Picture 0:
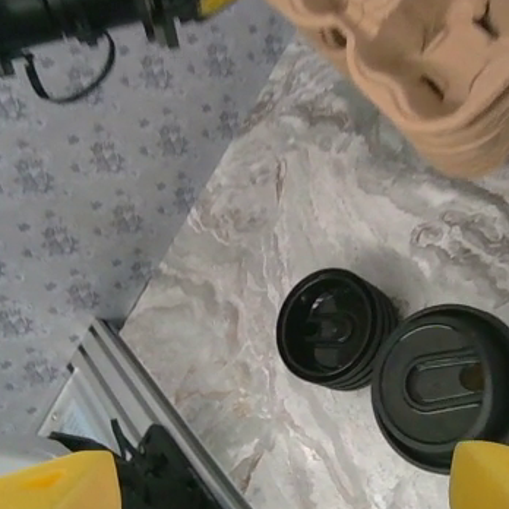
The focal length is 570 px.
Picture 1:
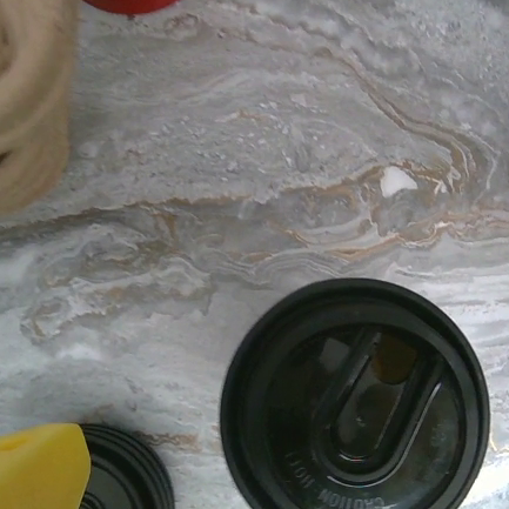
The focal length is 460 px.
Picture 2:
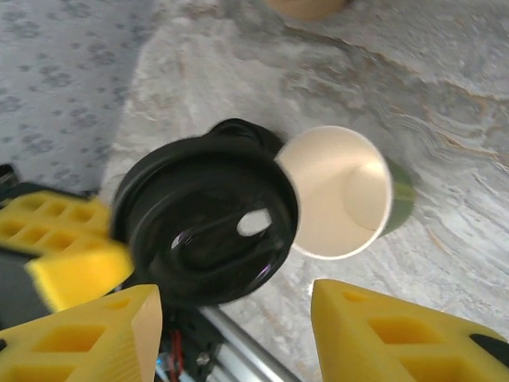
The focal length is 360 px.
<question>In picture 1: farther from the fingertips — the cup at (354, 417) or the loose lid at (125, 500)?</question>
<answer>The loose lid</answer>
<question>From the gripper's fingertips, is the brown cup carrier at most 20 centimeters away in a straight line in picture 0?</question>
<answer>No</answer>
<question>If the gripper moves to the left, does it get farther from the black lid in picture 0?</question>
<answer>Yes</answer>
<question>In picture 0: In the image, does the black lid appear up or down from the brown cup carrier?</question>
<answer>Down</answer>
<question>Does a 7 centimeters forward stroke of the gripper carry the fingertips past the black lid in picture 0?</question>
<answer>No</answer>
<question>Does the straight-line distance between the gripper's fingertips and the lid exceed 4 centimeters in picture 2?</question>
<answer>Yes</answer>
